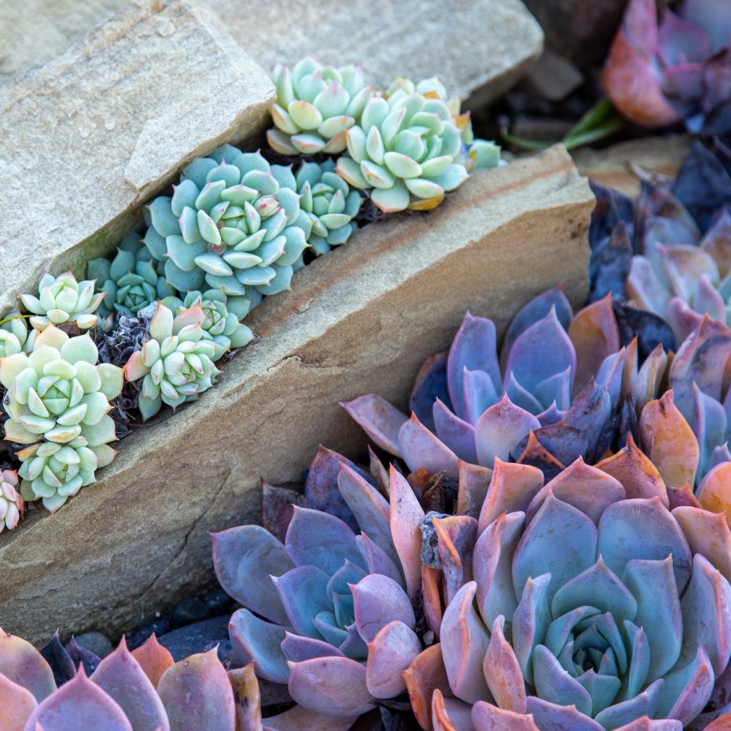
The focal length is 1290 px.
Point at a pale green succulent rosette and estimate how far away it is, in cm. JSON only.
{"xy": [229, 226], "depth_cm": 58.1}
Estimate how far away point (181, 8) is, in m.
0.626
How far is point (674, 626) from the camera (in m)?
0.522
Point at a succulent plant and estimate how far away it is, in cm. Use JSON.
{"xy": [511, 391], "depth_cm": 61.0}
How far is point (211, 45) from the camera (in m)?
0.620
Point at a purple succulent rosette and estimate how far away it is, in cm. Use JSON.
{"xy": [330, 599], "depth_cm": 56.6}
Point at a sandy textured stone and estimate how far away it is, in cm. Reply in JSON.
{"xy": [635, 153], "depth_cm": 80.0}
